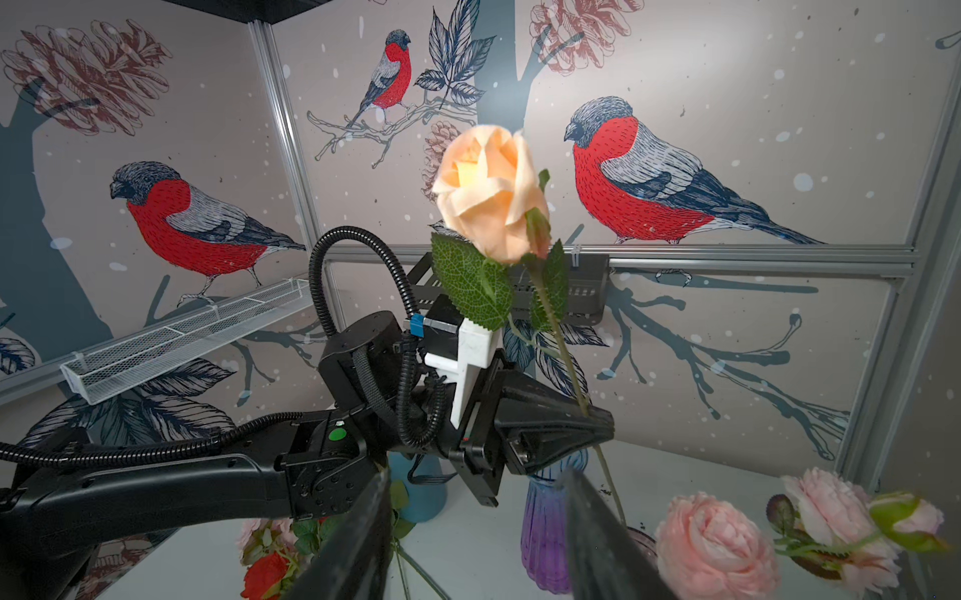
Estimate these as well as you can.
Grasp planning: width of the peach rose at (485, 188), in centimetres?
4.1
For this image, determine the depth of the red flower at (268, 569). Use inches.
21.1
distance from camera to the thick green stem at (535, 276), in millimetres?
162
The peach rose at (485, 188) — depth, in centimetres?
13.2
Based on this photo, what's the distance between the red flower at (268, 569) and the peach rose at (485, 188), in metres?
0.693
